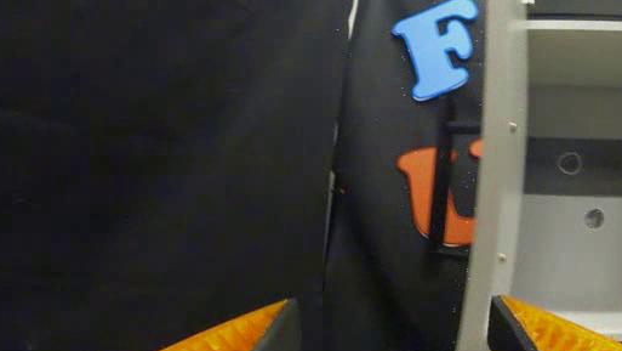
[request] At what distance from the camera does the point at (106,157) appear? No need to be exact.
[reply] ~24 inches
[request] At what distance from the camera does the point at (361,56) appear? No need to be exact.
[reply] ~40 inches
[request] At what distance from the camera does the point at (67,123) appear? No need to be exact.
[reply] ~21 inches
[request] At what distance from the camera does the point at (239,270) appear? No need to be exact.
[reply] ~32 inches
